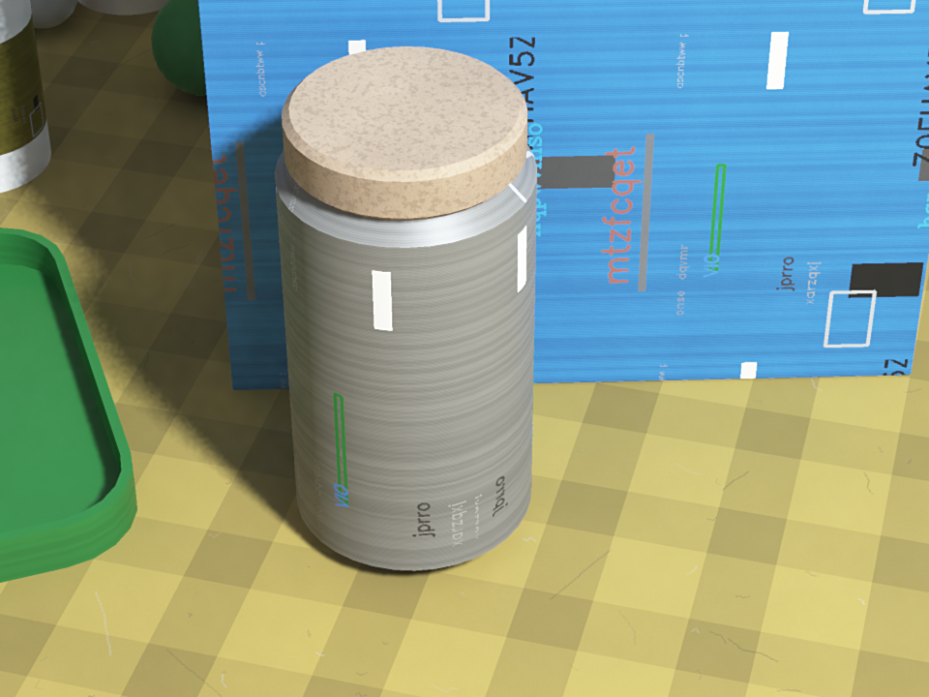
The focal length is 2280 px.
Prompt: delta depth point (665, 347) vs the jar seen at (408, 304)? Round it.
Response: 12 cm

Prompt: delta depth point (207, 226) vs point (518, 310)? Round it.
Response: 18 cm

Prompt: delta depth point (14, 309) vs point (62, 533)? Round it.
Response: 10 cm

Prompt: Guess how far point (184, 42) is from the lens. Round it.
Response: 82 cm

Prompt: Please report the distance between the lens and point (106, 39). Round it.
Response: 88 cm

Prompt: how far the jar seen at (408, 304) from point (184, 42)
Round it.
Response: 27 cm

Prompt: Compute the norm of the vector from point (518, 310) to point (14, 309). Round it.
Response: 21 cm

